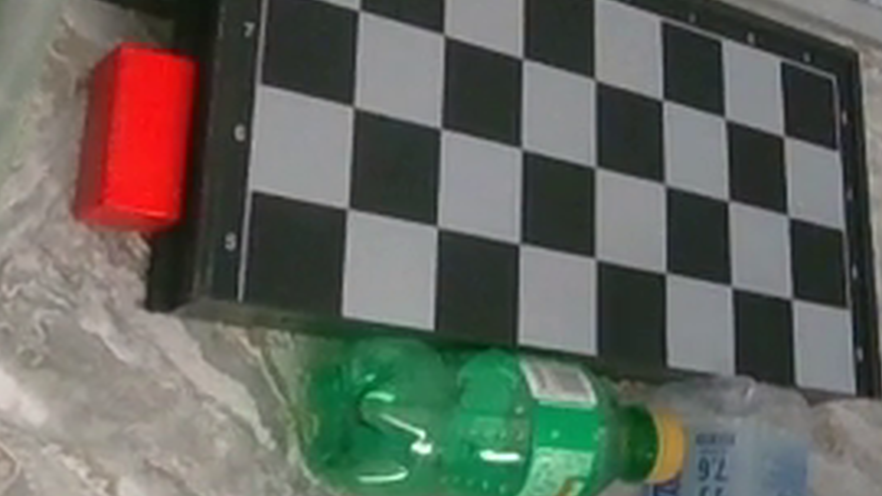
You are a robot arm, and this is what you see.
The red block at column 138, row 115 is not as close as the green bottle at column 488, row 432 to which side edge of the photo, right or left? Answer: Right
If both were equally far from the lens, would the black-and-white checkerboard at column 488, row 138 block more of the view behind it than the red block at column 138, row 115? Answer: Yes
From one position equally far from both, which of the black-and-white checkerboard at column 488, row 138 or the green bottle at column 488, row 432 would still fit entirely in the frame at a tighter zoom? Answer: The green bottle
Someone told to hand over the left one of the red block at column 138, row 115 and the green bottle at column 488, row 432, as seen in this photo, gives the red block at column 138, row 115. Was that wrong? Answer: No
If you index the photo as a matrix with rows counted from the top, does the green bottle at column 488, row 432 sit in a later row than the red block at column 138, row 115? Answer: Yes
